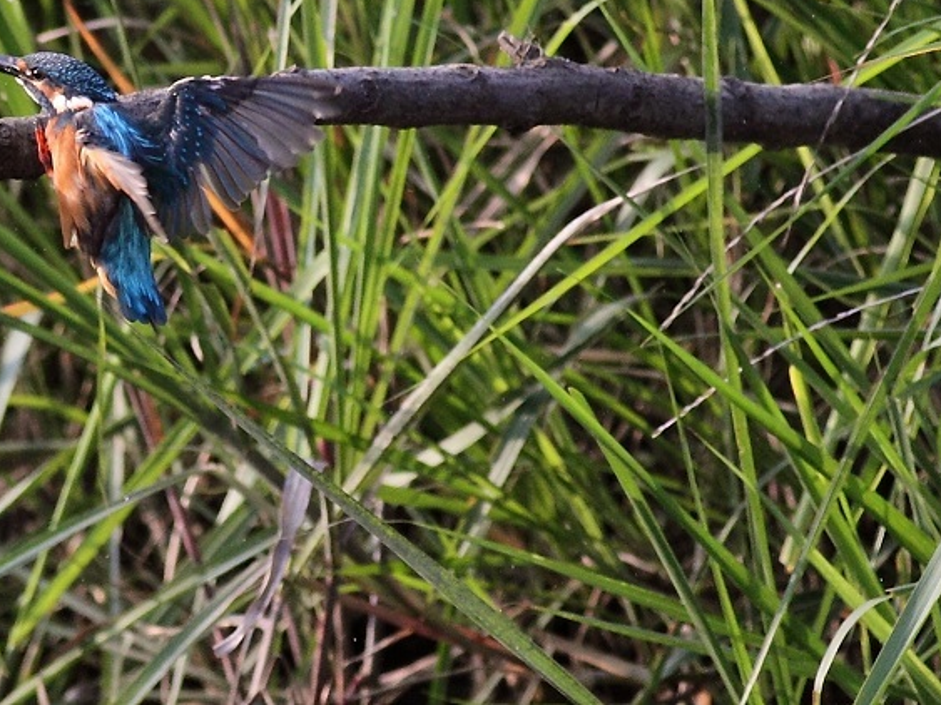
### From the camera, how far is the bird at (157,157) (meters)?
About 0.815 meters from the camera.

